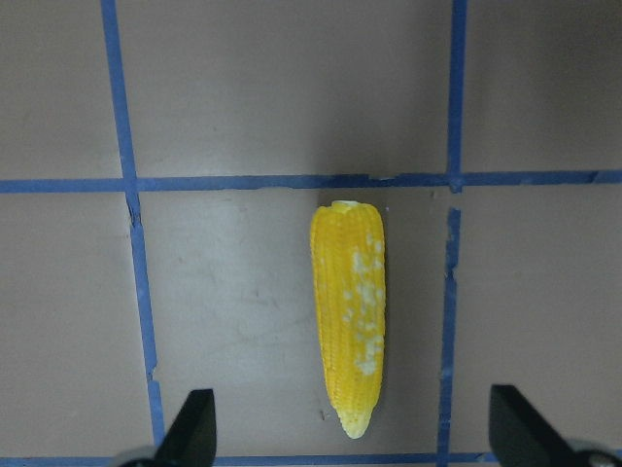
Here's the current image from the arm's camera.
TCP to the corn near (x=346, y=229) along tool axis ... 142 millimeters
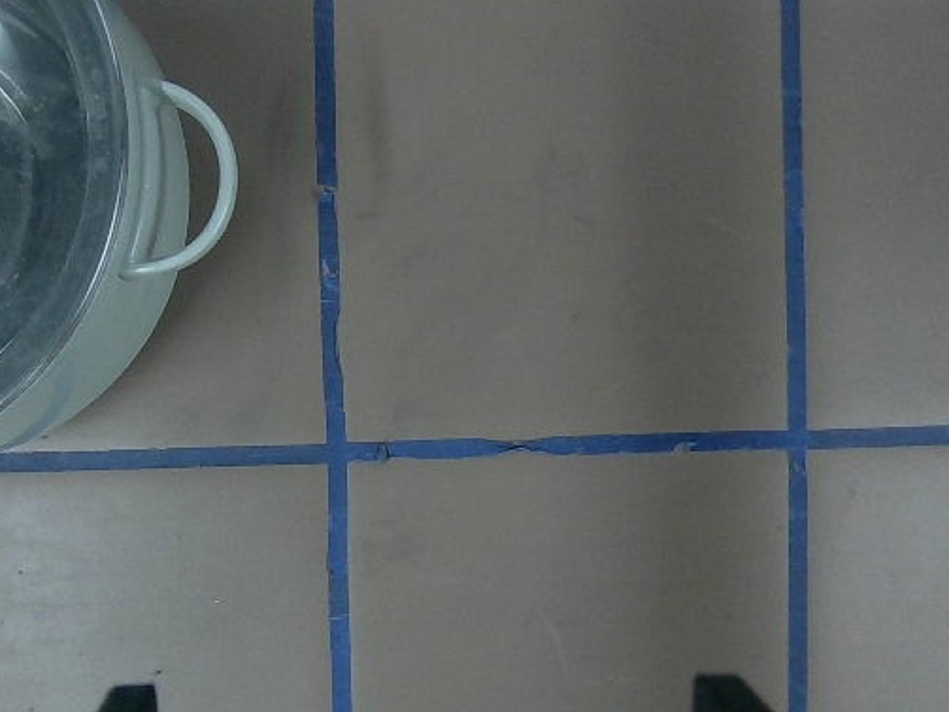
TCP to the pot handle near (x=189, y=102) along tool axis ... 170 millimeters
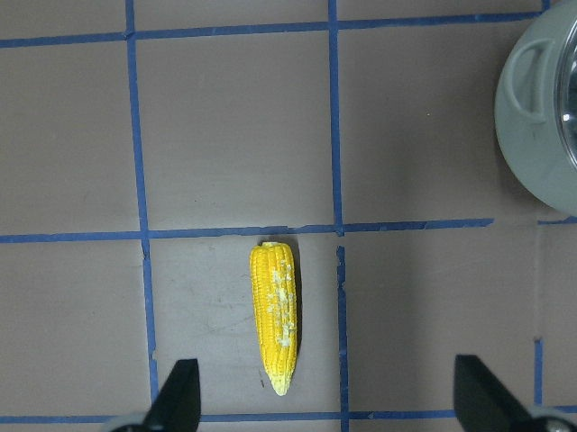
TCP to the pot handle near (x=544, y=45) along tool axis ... 235 millimeters
